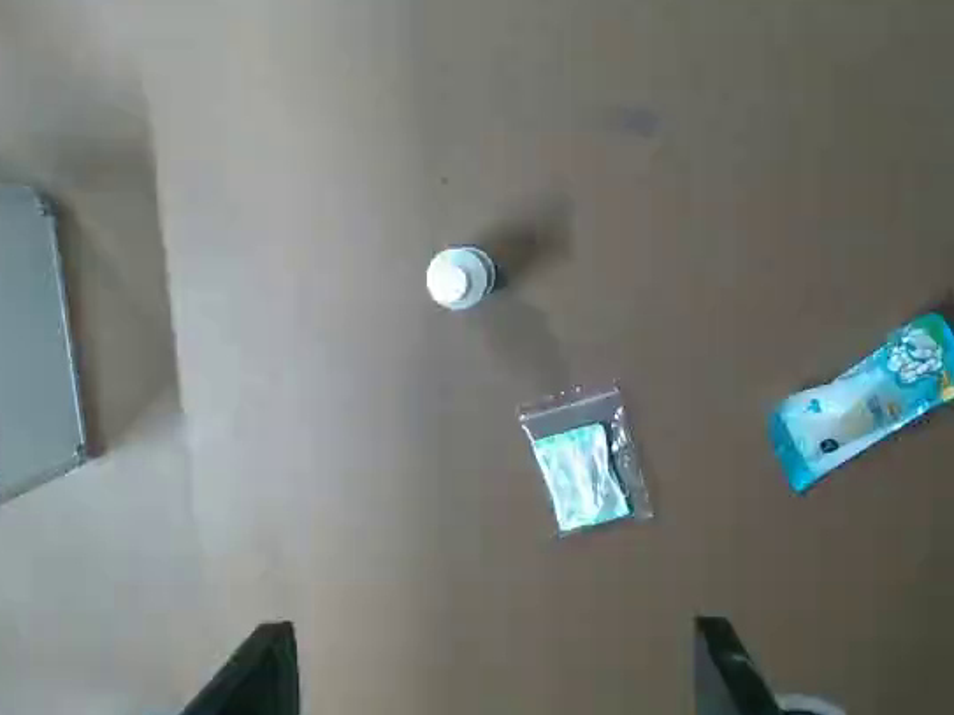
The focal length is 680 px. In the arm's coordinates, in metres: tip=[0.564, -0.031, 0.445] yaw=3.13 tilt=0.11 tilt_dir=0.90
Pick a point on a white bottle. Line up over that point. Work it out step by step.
White bottle: pixel (459, 274)
Where the gripper would land: (563, 349)
Offset right in the image ≈ -0.071 m
Offset up in the image ≈ 0.066 m
Image right, in the arm's axes = (cos(yaw), sin(yaw)) = (cos(3.13), sin(3.13)) = (-1.000, 0.012)
Image up, in the arm's axes = (-sin(yaw), cos(yaw)) = (-0.012, -1.000)
Move = offset right × image right + offset up × image up = -0.071 × (-1.000, 0.012) + 0.066 × (-0.012, -1.000) = (0.070, -0.067) m
New position = tip + move = (0.564, -0.031) + (0.070, -0.067) = (0.634, -0.098) m
Length of the move = √(0.070² + (-0.067)²) = 0.097 m
Lined up before moving (within 0.02 m)? 0.097 ≥ 0.02, so no
